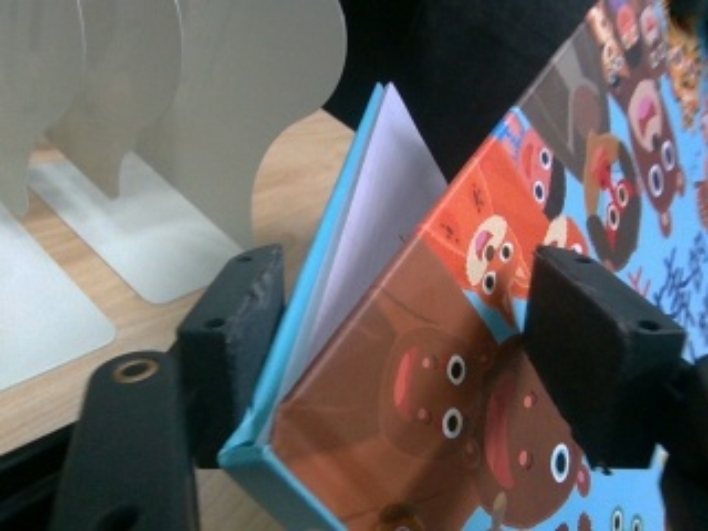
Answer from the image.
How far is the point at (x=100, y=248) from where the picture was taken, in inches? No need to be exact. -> 11 in
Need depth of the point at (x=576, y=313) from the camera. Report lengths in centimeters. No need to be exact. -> 8 cm
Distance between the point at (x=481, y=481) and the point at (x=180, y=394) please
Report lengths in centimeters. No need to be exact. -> 6 cm
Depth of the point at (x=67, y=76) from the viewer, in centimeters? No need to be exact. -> 19 cm
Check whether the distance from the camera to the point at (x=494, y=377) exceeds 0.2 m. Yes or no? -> no
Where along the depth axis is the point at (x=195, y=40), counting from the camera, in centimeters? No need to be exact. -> 30 cm
